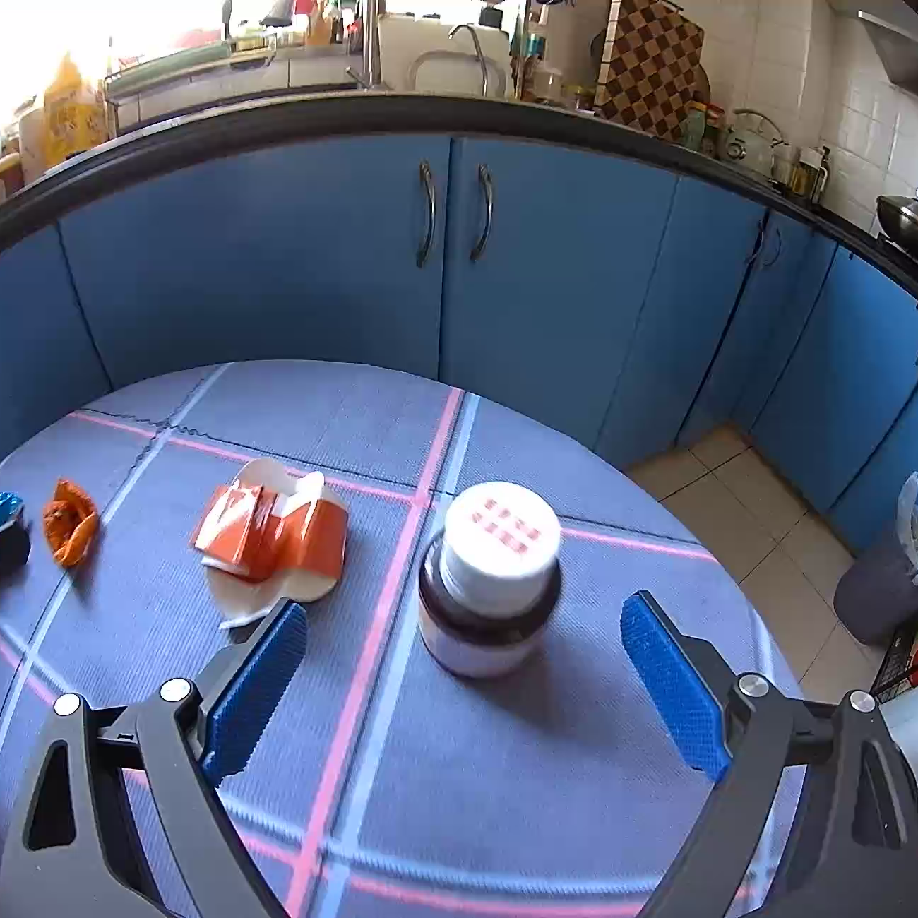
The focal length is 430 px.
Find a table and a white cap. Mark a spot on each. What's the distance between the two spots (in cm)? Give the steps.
Table: at (535, 813), depth ≈ 11.3 cm
White cap: at (489, 580), depth ≈ 10.4 cm
Difference across the image ≈ 8.9 cm
Depth difference = 11.3 − 10.4 = 0.9 cm
Straight-line distance = √(difference across the image² + depth difference²) = √(8.9² + 0.9²) = 8.9 cm
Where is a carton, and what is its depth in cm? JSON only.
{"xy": [274, 541], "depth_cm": 15.1}
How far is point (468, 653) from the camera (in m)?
0.125
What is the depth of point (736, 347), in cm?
90.3
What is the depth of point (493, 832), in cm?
10.8
